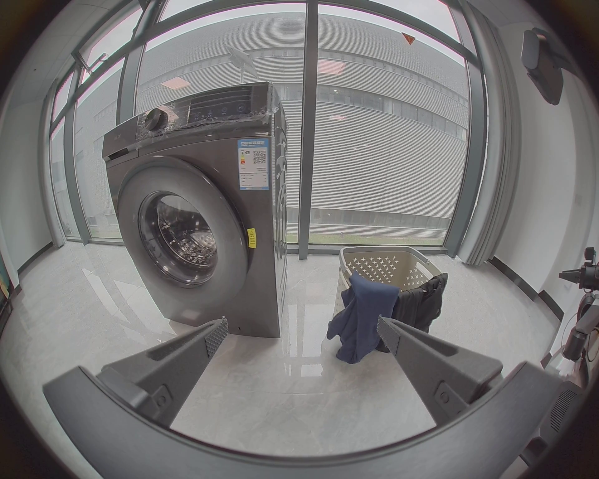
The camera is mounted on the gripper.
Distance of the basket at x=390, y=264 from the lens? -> 68 cm.
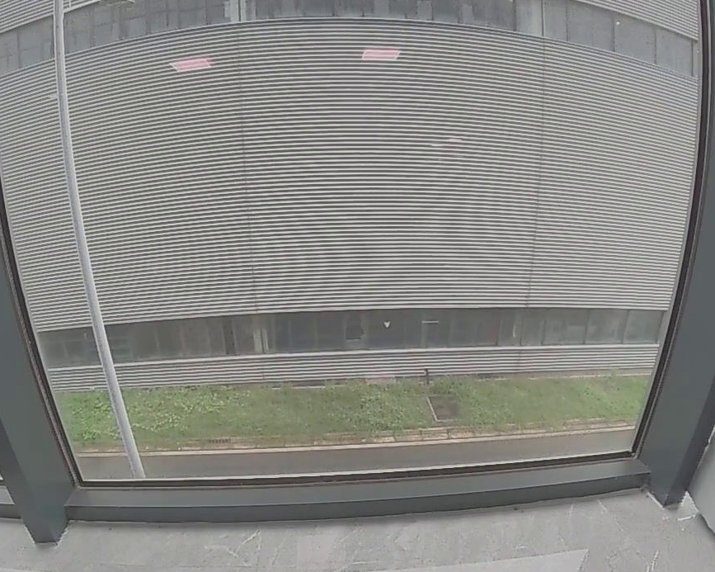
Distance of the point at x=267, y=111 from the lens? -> 72 cm.
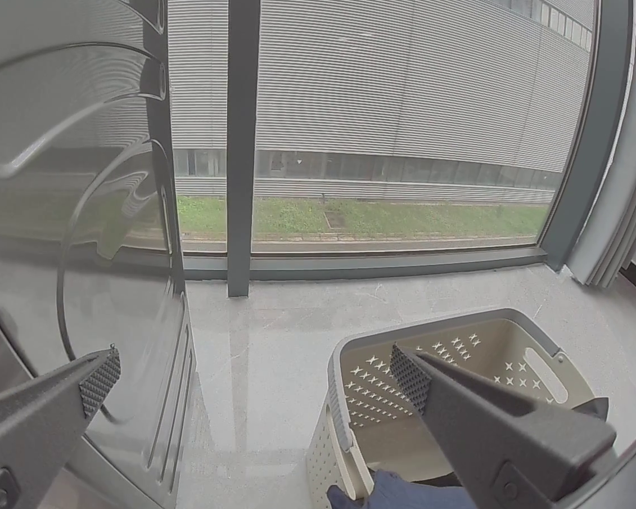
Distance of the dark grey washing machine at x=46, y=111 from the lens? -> 9 cm.
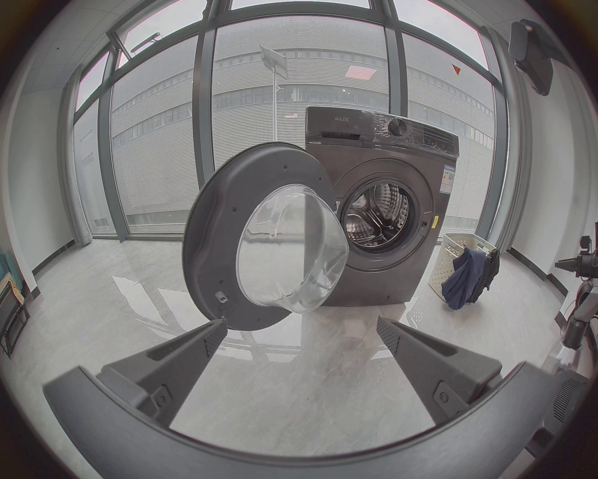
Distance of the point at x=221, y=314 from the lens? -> 27 cm.
